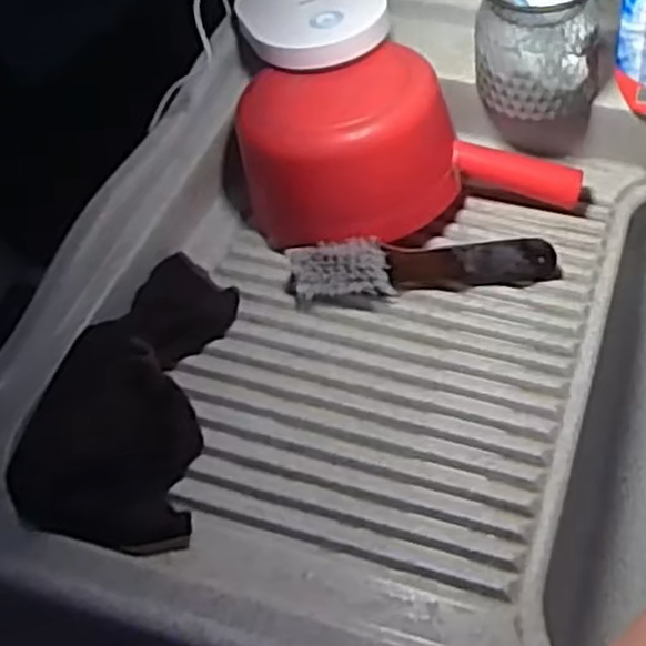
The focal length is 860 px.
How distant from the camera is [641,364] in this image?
2.395 ft

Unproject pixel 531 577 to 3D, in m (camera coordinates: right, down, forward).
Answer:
(0.130, 0.154, 0.540)

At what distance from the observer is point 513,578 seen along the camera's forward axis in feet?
1.767

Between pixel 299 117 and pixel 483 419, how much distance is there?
0.265 meters

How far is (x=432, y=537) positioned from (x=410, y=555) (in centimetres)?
1.8

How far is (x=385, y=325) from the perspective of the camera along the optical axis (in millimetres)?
662

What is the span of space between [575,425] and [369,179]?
0.781 feet

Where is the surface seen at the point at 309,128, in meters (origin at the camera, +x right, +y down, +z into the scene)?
(-0.010, -0.148, 0.650)

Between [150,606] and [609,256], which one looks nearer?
[150,606]

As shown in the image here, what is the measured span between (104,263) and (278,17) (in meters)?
0.243

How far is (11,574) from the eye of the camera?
1.866 feet

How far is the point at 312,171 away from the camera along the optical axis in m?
0.659

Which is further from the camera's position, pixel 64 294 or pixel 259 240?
pixel 259 240

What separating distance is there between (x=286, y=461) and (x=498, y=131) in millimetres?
350

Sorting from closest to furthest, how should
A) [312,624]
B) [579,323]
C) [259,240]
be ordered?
[312,624]
[579,323]
[259,240]

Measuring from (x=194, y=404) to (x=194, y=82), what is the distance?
0.911 feet

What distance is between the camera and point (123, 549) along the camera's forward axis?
0.580 metres

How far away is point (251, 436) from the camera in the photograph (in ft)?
2.063

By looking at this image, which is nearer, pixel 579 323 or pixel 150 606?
pixel 150 606

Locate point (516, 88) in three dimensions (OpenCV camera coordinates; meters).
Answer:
(0.153, -0.187, 0.656)

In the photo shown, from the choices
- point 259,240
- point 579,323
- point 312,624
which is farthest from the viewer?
point 259,240

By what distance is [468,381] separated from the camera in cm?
62.3

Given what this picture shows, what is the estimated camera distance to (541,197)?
2.287 ft
